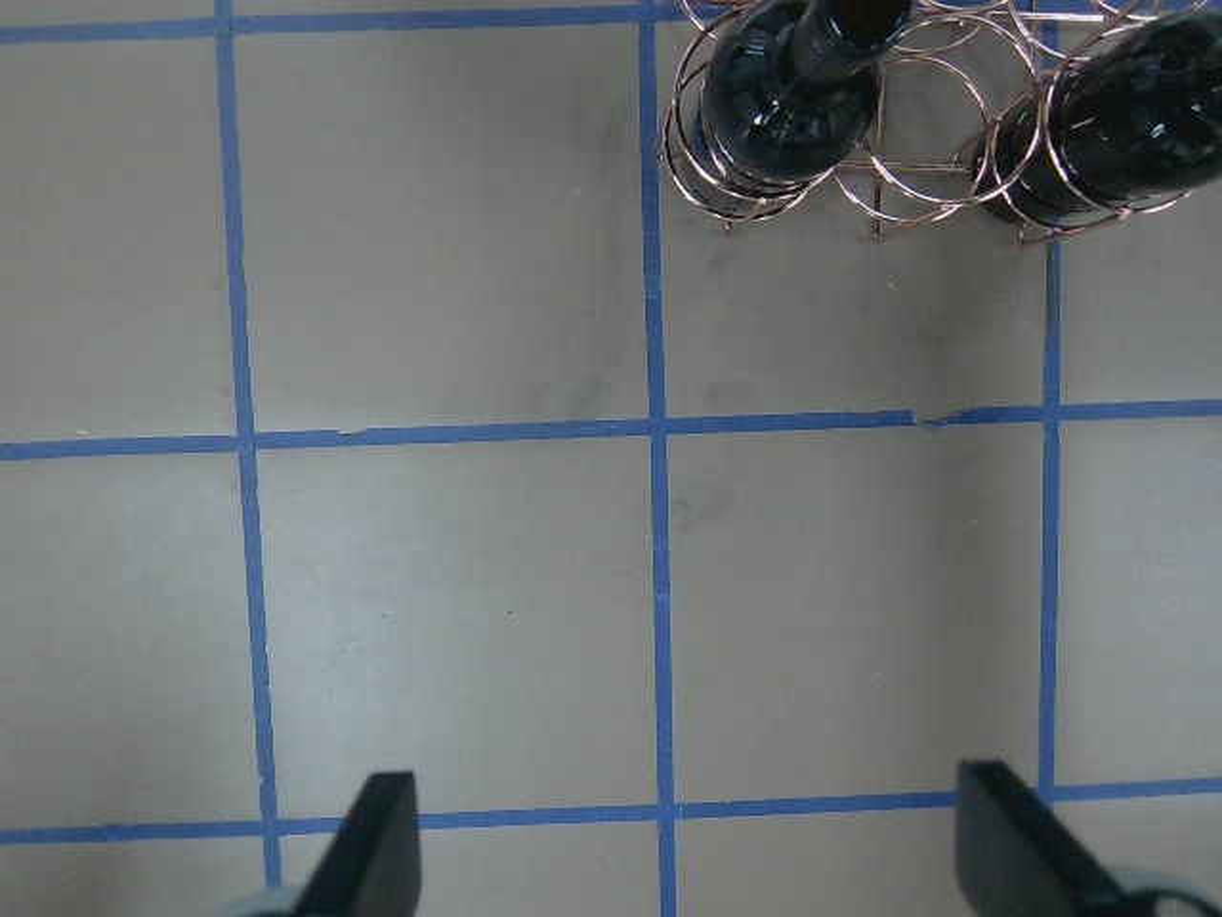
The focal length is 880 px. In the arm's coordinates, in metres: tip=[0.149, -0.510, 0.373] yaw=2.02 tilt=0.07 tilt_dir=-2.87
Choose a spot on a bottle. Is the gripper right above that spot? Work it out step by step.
Bottle: at (791, 81)
Spot straight below the gripper: (630, 537)
Error right in the image ~ 0.058 m
Error up in the image ~ 0.193 m
Image right, in the arm's axes = (cos(yaw), sin(yaw)) = (cos(2.02), sin(2.02)) = (-0.434, 0.901)
Image up, in the arm's axes = (-sin(yaw), cos(yaw)) = (-0.901, -0.434)
Move = error right * image right + error up * image up = 0.058 * (-0.434, 0.901) + 0.193 * (-0.901, -0.434) = (-0.199, -0.032) m
New position = tip + move = (0.149, -0.510) + (-0.199, -0.032) = (-0.050, -0.542) m
Distance to move = sqrt((-0.199)**2 + (-0.032)**2) = 0.202 m
Lined up (within 0.02 m)? 0.202 >= 0.02, so no
